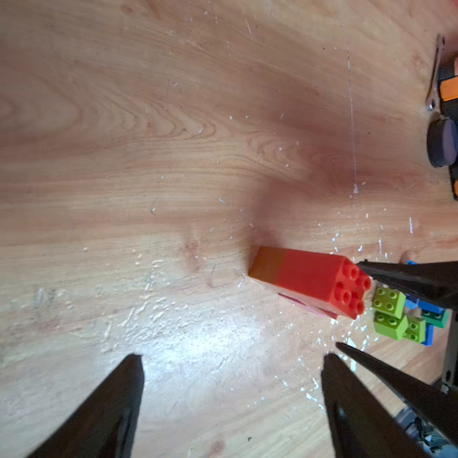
I need the approach-axis distance from the fingertips to the small blue brick near (429, 328).
A) 140 mm
B) 216 mm
Answer: B) 216 mm
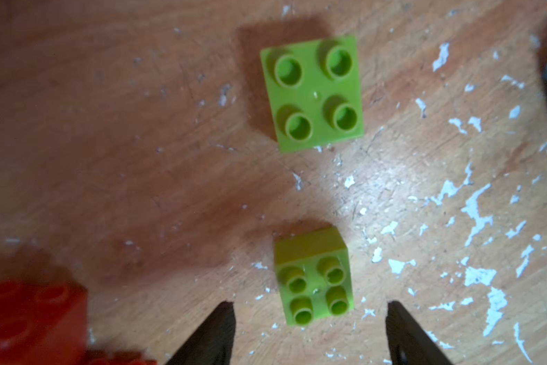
I need the approach-axis distance from the fingertips to the lime brick near (310, 71).
A) 21 mm
B) 11 mm
Answer: A) 21 mm
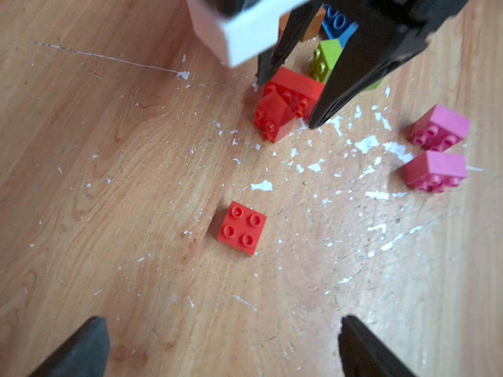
I need the approach-axis distance from the fingertips to the studded red lego near (243, 225).
A) 121 mm
B) 188 mm
Answer: A) 121 mm
